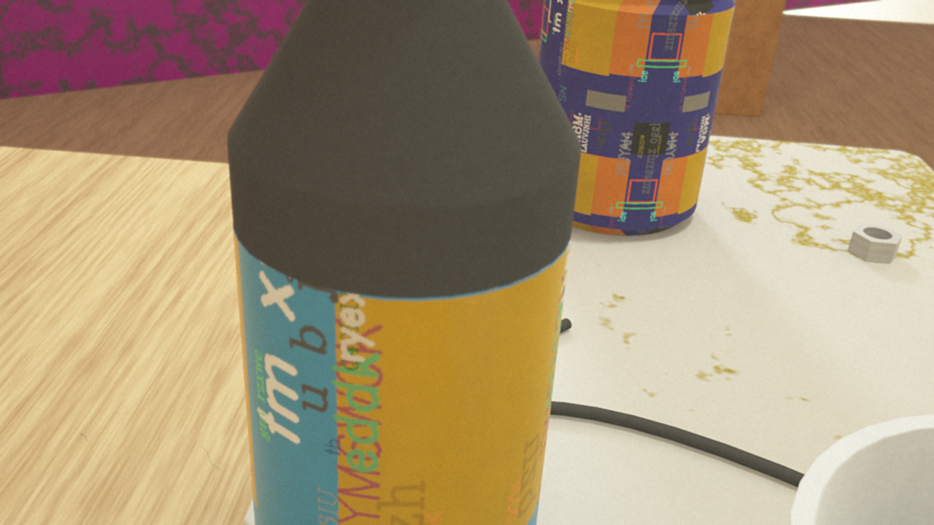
* **measured depth of the nut seen at (x=875, y=243):** 40.7 centimetres
* **measured depth of the surface at (x=319, y=367):** 16.6 centimetres
* **measured depth of the surface at (x=500, y=18):** 16.0 centimetres
* **measured depth of the surface at (x=373, y=437):** 17.1 centimetres
* **measured depth of the surface at (x=884, y=335):** 35.5 centimetres
* **measured depth of the surface at (x=515, y=386):** 17.7 centimetres
* **sensor-to-surface at (x=874, y=64) distance:** 379.5 centimetres
* **est. distance the nut seen at (x=875, y=243) to the surface at (x=884, y=335):** 6.7 centimetres
